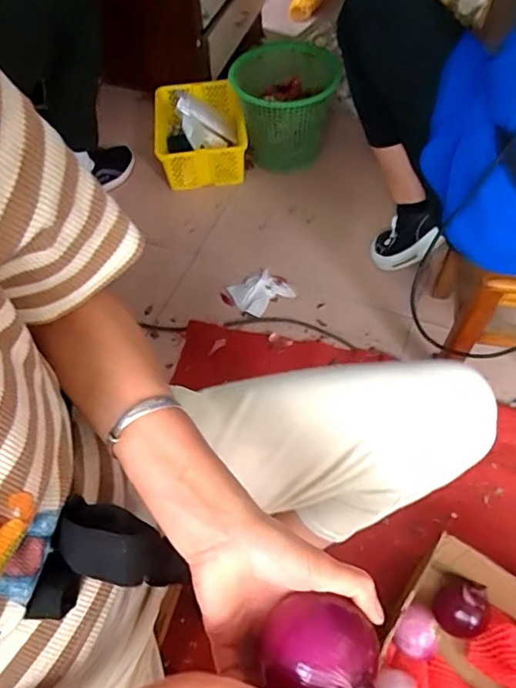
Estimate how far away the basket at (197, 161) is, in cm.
130.9
